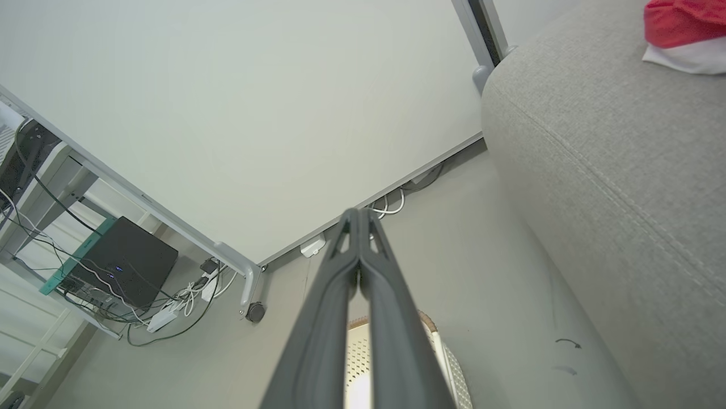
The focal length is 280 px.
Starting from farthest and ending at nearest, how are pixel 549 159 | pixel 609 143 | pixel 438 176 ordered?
pixel 438 176
pixel 549 159
pixel 609 143

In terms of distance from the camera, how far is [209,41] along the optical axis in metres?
0.586

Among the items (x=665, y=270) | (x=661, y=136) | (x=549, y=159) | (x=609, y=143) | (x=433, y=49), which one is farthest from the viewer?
(x=433, y=49)

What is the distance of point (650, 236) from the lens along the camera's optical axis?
16.5 cm

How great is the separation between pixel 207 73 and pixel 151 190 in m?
0.416

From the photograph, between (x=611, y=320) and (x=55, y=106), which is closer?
(x=611, y=320)

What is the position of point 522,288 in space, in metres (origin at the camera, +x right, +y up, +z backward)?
(0.298, -0.159, -0.503)

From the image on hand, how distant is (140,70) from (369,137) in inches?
21.95

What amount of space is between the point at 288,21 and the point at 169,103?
13.86 inches

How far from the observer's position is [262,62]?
619mm

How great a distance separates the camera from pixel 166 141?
2.351 feet

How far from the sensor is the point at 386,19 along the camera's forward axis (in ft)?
1.906

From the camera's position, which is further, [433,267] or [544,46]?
[433,267]

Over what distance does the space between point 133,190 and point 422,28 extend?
899mm

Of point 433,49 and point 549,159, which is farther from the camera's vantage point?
point 433,49

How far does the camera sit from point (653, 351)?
0.552ft

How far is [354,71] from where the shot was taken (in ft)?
2.103

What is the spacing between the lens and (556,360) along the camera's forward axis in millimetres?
404

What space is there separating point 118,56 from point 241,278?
90.4cm

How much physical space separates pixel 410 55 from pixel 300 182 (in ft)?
1.461

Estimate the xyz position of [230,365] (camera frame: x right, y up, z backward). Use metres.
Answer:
(-0.409, -0.514, -0.856)

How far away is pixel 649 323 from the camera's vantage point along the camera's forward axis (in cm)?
16.7

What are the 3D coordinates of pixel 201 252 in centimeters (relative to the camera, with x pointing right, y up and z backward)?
(-102.7, -32.2, -177.0)
